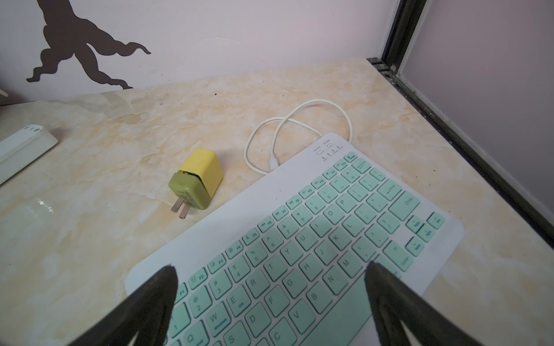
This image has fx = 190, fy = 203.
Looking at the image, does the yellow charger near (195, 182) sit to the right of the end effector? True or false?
False.
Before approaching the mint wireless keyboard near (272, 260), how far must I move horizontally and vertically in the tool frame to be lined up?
1 mm to the right; 55 mm down.
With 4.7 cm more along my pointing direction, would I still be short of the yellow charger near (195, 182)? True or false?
True.
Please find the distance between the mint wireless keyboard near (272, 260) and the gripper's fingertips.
Approx. 77 mm.
